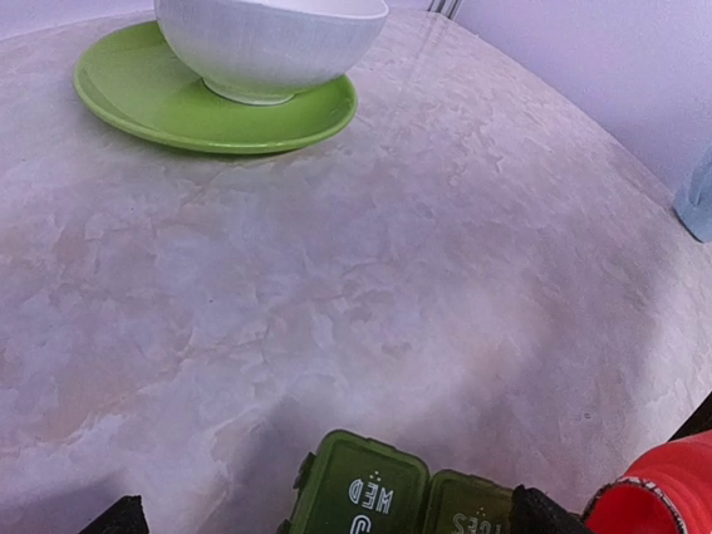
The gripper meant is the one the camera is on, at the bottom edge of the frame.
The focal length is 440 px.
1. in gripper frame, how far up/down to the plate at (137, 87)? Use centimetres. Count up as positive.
10
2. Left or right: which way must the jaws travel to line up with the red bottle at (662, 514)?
right
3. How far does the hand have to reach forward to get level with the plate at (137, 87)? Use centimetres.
16
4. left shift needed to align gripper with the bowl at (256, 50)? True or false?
True
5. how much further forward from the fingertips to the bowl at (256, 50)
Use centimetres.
13
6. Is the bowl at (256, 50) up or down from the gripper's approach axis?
up
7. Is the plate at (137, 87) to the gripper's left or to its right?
left
